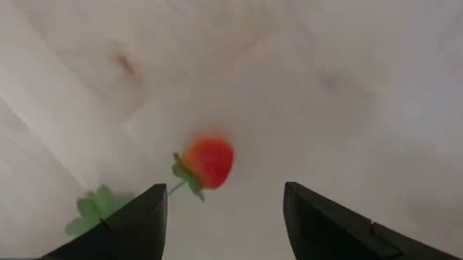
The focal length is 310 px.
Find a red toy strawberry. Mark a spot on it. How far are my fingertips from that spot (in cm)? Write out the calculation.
Where the fingertips would meet: pixel (224, 195), depth ~ 10.9 cm
Red toy strawberry: pixel (203, 168), depth ~ 16.2 cm
Ahead = object depth - fingertip depth = 16.2 - 10.9 = 5.3 cm
Right of the fingertips ~ -0.6 cm
Down from the fingertips ~ -0.5 cm
Straight-line distance = sqrt(ahead**2 + right**2 + down**2) = sqrt(5.3**2 + (-0.6)**2 + (-0.5)**2) = 5.4 cm
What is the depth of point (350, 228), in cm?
7.0
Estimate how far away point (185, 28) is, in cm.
13.9
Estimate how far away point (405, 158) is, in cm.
14.1
